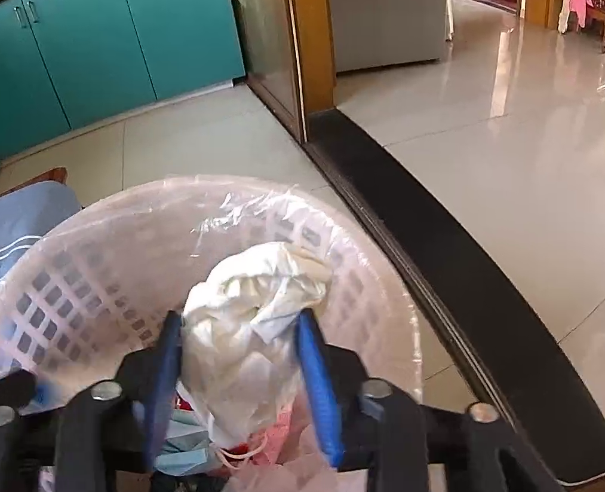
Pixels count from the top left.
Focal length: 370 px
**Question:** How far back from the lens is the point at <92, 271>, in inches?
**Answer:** Roughly 10in.

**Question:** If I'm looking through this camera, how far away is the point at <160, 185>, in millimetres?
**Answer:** Roughly 269mm.

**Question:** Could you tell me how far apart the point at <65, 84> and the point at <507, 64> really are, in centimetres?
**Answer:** Roughly 238cm.

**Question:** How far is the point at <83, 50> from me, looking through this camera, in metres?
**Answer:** Roughly 1.17m.

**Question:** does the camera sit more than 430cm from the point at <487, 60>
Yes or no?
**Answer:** No.

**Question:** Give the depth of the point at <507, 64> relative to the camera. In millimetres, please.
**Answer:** Roughly 1779mm.

